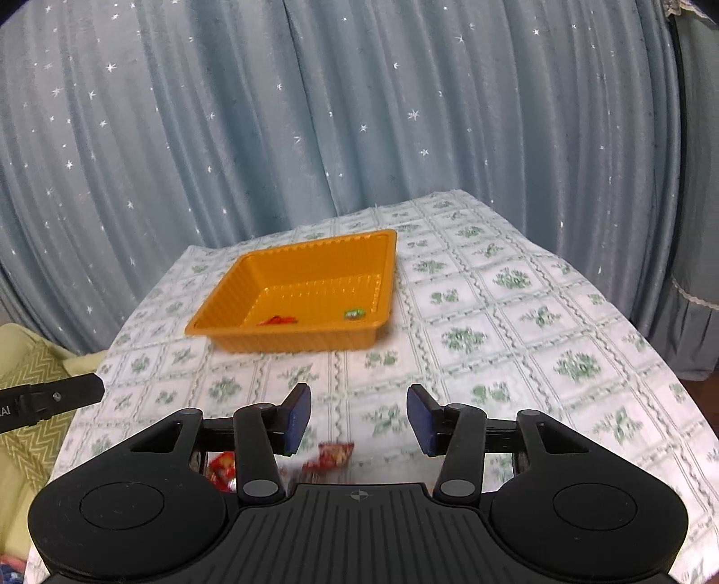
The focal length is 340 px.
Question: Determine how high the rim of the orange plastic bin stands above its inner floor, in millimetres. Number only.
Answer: 65

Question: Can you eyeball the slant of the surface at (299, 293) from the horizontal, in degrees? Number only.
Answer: 4

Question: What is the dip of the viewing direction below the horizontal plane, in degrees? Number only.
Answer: 32

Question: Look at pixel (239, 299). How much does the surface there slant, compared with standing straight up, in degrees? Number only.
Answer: 15

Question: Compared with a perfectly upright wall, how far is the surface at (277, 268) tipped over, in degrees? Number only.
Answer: 11

